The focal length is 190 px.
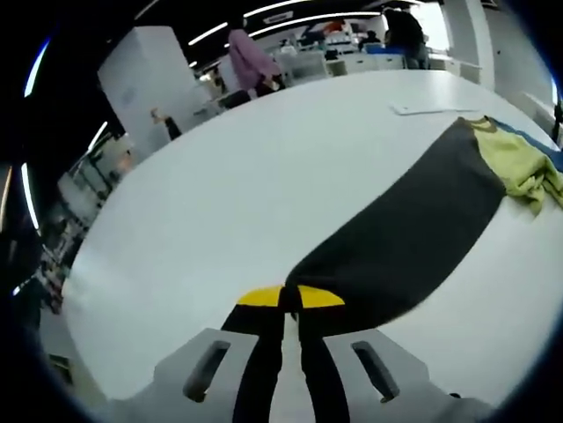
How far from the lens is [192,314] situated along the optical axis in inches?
6.55

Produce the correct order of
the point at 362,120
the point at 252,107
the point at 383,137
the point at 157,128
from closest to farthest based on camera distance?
the point at 383,137, the point at 362,120, the point at 252,107, the point at 157,128

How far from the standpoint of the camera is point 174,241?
0.270 metres

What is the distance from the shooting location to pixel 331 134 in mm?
335

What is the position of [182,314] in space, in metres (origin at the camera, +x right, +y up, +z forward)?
(-0.126, -0.126, 0.169)

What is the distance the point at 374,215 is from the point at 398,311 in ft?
0.330

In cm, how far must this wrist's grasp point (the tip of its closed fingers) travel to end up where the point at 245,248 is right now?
9.9

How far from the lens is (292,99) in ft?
2.043

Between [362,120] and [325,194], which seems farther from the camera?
[362,120]

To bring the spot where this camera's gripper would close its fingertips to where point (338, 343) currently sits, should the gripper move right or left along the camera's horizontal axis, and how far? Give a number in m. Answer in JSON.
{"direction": "right", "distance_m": 0.022}

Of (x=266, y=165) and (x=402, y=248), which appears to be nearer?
(x=402, y=248)

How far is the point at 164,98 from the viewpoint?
5.845 feet

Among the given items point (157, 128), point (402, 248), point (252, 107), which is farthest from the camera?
point (157, 128)

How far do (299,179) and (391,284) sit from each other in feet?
0.618

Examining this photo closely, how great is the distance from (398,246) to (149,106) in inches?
115.04

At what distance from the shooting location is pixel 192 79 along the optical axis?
7.334 feet

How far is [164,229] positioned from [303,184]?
277 mm

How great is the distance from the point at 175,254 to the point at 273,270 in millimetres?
174

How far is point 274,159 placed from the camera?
33.5 cm

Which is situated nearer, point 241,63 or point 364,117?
point 364,117

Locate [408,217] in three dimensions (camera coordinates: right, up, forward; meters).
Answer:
(0.122, -0.009, 0.163)

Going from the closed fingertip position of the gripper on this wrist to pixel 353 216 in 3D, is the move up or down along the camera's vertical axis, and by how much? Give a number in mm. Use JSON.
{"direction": "up", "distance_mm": 42}

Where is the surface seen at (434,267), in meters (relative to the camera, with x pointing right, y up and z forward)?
(0.126, -0.051, 0.120)

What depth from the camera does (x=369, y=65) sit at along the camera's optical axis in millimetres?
1551

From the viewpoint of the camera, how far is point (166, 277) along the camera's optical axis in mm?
218

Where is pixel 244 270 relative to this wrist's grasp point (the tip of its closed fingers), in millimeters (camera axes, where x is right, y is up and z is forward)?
(-45, -17, 65)

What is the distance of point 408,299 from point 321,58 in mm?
2252
